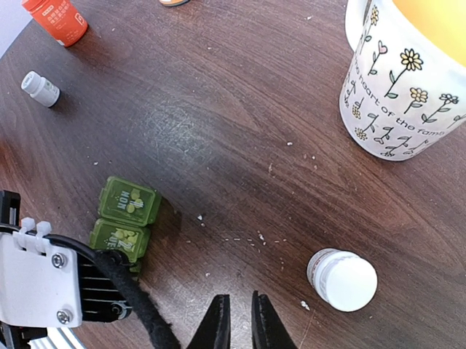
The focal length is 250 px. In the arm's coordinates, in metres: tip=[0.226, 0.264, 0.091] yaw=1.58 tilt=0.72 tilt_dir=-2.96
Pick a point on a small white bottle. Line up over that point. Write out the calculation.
Small white bottle: pixel (36, 85)
Spot straight below the gripper: (257, 278)
Error right in the picture ≈ -0.246 m
Error up in the picture ≈ 0.192 m
Picture right, in the arm's axes = (cos(yaw), sin(yaw)) = (cos(1.58), sin(1.58)) = (-0.009, 1.000)
Picture up, in the arm's axes = (-sin(yaw), cos(yaw)) = (-1.000, -0.009)
Move = error right * picture right + error up * picture up = -0.246 * (-0.009, 1.000) + 0.192 * (-1.000, -0.009) = (-0.190, -0.248) m
Goal = tip + move = (0.226, 0.264) + (-0.190, -0.248) = (0.036, 0.016) m
Distance to move = sqrt((-0.190)^2 + (-0.248)^2) = 0.312 m
Lined up before moving (within 0.02 m)? 0.312 >= 0.02, so no
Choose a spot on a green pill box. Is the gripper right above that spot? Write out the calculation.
Green pill box: pixel (128, 203)
Spot straight below the gripper: (257, 278)
Error right in the picture ≈ -0.082 m
Error up in the picture ≈ 0.052 m
Picture right, in the arm's axes = (cos(yaw), sin(yaw)) = (cos(1.58), sin(1.58)) = (-0.009, 1.000)
Picture up, in the arm's axes = (-sin(yaw), cos(yaw)) = (-1.000, -0.009)
Move = error right * picture right + error up * picture up = -0.082 * (-0.009, 1.000) + 0.052 * (-1.000, -0.009) = (-0.051, -0.082) m
Goal = tip + move = (0.226, 0.264) + (-0.051, -0.082) = (0.175, 0.182) m
Distance to move = sqrt((-0.051)^2 + (-0.082)^2) = 0.097 m
Lined up (within 0.02 m)? 0.097 >= 0.02, so no
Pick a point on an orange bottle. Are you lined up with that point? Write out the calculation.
Orange bottle: pixel (59, 17)
Spot straight below the gripper: (257, 278)
Error right in the picture ≈ -0.244 m
Error up in the picture ≈ 0.298 m
Picture right, in the arm's axes = (cos(yaw), sin(yaw)) = (cos(1.58), sin(1.58)) = (-0.009, 1.000)
Picture up, in the arm's axes = (-sin(yaw), cos(yaw)) = (-1.000, -0.009)
Move = error right * picture right + error up * picture up = -0.244 * (-0.009, 1.000) + 0.298 * (-1.000, -0.009) = (-0.296, -0.247) m
Goal = tip + move = (0.226, 0.264) + (-0.296, -0.247) = (-0.070, 0.017) m
Distance to move = sqrt((-0.296)^2 + (-0.247)^2) = 0.386 m
Lined up (within 0.02 m)? 0.386 >= 0.02, so no
